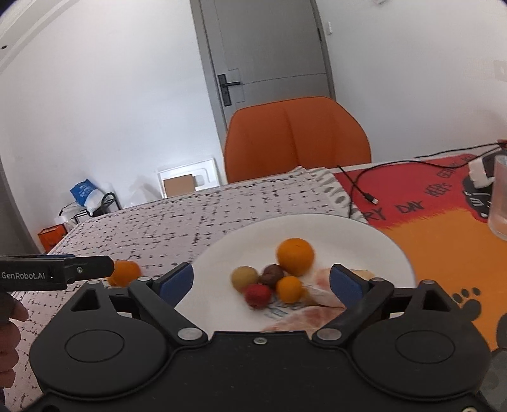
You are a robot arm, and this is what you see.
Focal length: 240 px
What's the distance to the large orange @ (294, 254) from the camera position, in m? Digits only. 0.220
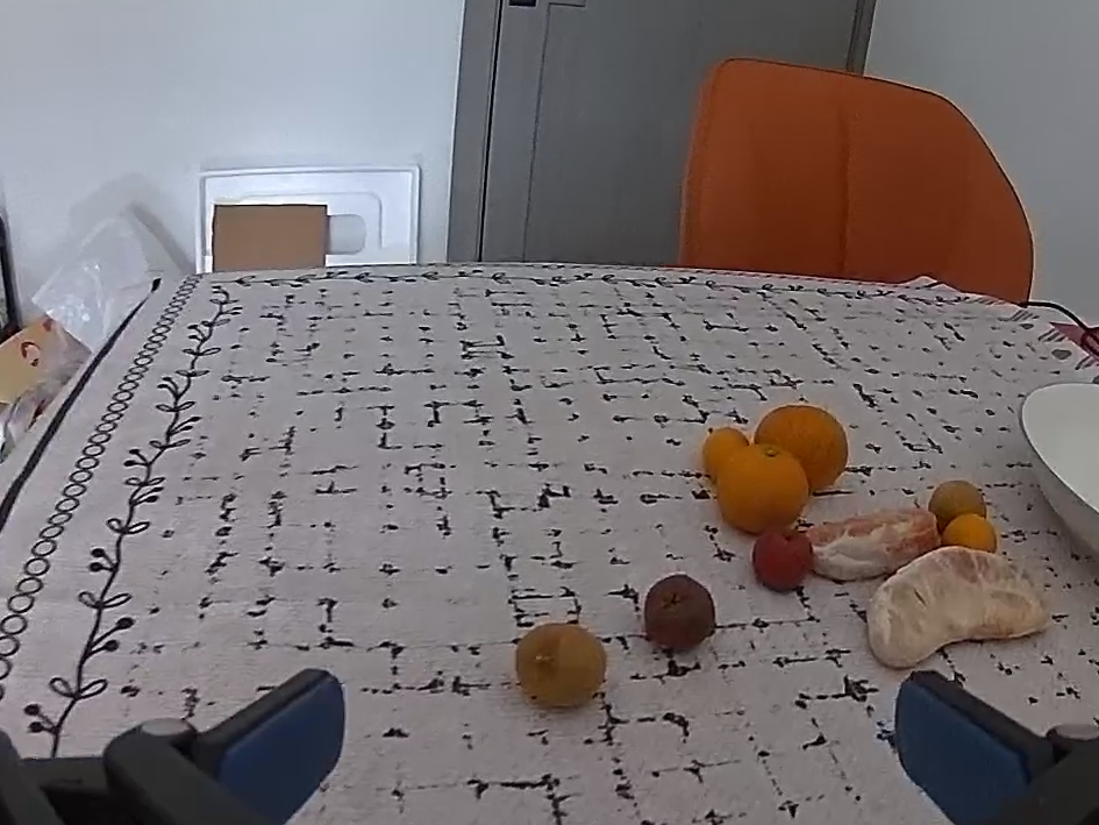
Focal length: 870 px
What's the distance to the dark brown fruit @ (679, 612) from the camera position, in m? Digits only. 0.287
